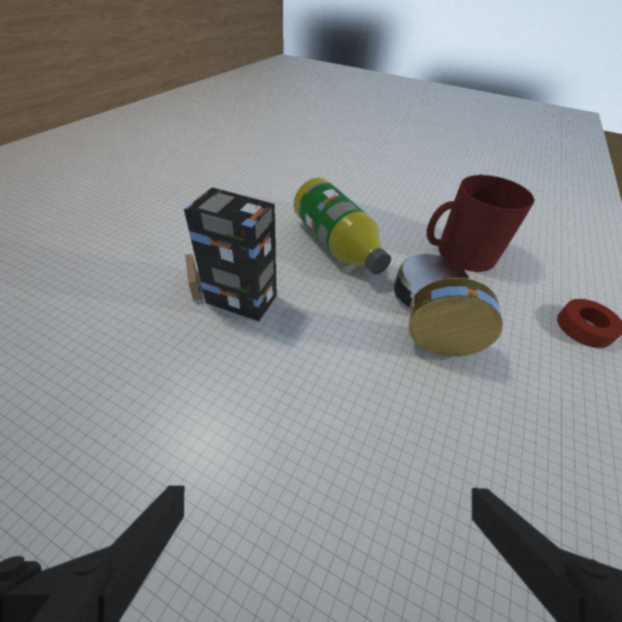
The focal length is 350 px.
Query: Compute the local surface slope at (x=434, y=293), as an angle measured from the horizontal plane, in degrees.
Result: 41
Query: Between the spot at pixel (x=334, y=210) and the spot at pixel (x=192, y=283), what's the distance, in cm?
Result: 19.6
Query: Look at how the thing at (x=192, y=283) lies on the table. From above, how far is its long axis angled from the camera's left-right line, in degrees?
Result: 72
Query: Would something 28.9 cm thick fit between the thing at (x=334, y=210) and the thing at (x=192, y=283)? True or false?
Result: False.
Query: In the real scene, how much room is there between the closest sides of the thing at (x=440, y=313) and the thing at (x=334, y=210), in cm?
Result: 7.1
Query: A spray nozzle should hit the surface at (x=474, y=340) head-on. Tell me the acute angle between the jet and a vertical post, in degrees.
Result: 90
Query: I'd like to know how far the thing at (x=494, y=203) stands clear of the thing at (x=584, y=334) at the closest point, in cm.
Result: 9.6
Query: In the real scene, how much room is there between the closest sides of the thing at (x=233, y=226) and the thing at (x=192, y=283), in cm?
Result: 0.8
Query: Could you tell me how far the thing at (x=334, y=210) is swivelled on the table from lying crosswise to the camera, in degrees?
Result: 61
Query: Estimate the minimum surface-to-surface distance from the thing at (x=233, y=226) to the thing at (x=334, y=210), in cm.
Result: 8.9
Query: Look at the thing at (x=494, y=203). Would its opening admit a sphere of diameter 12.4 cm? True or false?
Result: False.
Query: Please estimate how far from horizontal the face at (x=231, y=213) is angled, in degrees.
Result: 0
